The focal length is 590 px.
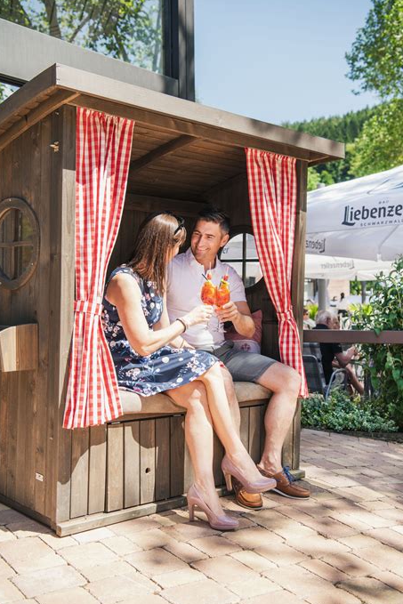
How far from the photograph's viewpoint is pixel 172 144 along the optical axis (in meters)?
3.82

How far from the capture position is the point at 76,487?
297cm

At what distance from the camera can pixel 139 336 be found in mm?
3042

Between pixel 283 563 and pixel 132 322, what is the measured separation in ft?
4.38

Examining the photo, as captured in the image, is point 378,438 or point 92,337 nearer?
point 92,337

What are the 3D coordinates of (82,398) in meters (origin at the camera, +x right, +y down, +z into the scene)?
(-0.58, 0.47, 2.88)

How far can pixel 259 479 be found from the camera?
320 cm

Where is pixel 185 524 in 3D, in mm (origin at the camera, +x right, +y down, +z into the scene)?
(-83, 1149, 3077)

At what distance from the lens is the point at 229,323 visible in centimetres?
447

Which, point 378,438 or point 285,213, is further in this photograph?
point 378,438

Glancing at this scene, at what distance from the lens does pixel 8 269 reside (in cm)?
343

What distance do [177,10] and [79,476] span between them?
4423 millimetres

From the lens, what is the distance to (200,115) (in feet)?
10.7

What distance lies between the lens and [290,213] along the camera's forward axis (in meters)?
4.00

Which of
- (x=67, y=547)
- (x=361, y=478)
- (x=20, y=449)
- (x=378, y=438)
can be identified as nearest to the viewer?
(x=67, y=547)

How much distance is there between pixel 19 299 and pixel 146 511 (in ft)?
4.42

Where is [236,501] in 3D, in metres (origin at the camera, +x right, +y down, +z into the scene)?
(0.20, 1.16, 3.46)

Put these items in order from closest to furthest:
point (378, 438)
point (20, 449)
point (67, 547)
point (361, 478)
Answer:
point (67, 547) < point (20, 449) < point (361, 478) < point (378, 438)

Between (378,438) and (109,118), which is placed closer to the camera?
(109,118)

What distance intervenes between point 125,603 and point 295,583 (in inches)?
27.6

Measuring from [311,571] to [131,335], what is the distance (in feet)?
4.54

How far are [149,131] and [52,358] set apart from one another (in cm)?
156

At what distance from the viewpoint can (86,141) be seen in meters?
3.00
